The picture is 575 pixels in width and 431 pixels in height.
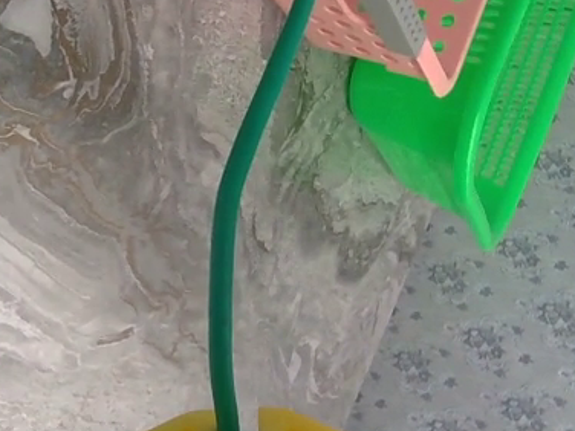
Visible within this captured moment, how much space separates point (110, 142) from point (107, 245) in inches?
1.77

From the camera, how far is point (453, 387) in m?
0.721

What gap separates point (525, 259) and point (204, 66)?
1.895ft

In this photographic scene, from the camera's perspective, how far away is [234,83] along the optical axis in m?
0.294

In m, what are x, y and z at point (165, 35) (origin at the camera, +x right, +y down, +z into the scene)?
(-0.050, -0.073, 0.241)

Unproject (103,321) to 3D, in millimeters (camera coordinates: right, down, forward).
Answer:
(-82, 47, 261)

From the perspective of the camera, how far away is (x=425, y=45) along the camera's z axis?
0.263 metres

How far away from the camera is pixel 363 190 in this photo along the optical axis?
493 millimetres

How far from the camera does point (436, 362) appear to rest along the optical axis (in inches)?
28.98

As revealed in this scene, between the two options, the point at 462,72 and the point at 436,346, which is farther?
the point at 436,346

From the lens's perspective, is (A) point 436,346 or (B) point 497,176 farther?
(A) point 436,346

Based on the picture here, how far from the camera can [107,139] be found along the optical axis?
230mm

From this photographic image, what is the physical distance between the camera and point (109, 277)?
0.256 m

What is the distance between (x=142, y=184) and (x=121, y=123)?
33 millimetres

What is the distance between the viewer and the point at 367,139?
18.43 inches

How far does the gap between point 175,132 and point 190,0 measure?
0.056 metres

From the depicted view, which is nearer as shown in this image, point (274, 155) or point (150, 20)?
point (150, 20)
